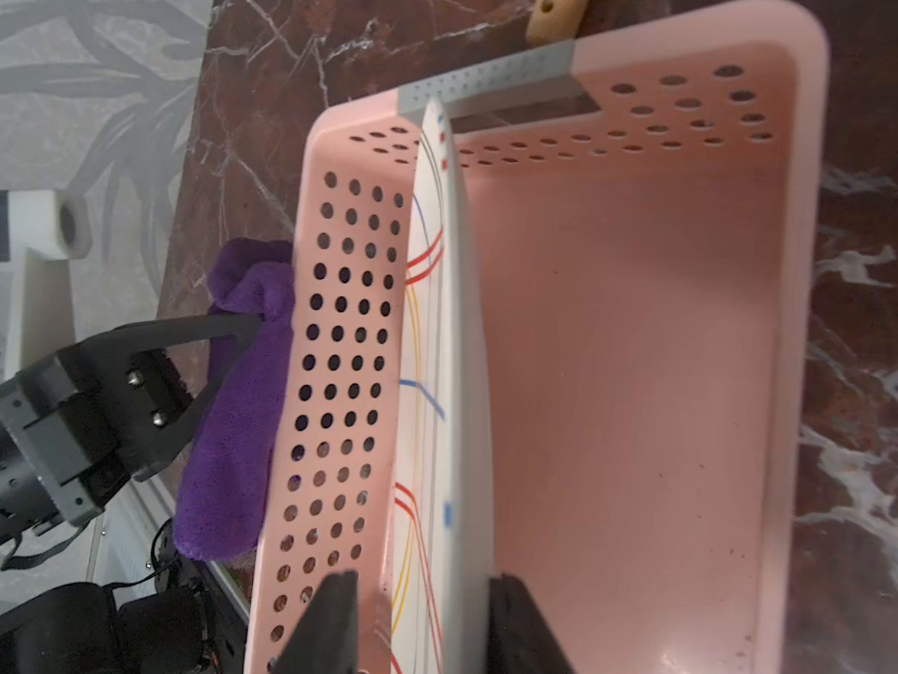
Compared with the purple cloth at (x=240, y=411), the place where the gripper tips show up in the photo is lower.
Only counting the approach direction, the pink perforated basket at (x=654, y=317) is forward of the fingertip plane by 13 centimetres.
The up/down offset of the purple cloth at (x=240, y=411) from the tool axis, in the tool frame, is 6 centimetres down.
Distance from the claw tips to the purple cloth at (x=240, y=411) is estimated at 17 centimetres.
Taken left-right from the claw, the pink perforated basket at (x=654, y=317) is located 9 centimetres right.
